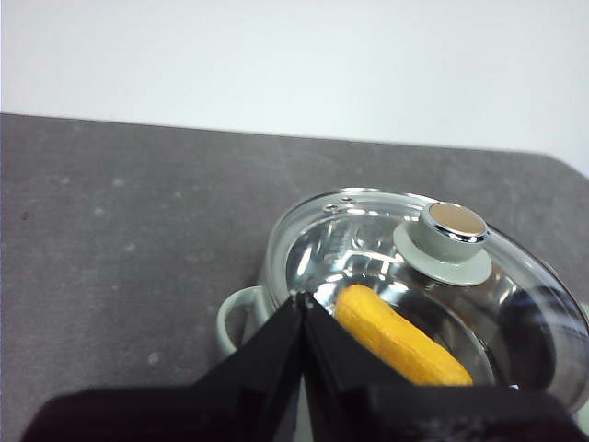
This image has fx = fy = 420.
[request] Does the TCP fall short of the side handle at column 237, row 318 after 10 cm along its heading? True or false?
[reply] True
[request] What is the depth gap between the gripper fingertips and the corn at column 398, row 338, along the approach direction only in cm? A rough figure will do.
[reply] 16
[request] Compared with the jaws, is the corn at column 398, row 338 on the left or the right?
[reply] right
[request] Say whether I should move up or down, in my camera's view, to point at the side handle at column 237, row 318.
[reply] down
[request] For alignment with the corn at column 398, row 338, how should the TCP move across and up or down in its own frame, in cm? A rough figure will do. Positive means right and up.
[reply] (8, -13)
